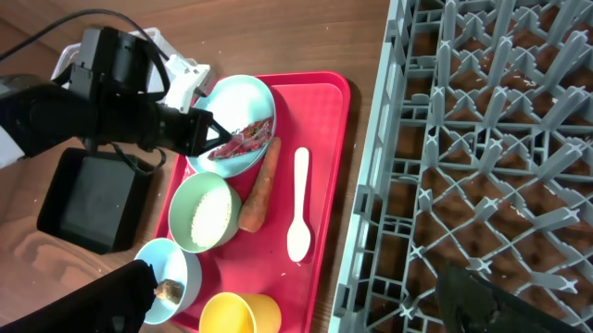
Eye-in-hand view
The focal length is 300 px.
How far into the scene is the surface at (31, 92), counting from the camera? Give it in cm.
About 26 cm.
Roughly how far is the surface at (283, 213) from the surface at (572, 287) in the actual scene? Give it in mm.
About 302 mm, straight-line.
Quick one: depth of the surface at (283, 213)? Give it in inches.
17 in or so.
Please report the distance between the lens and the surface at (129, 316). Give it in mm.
Its depth is about 83 mm.
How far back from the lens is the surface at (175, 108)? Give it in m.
Looks like 0.39 m.
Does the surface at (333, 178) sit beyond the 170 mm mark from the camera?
Yep.
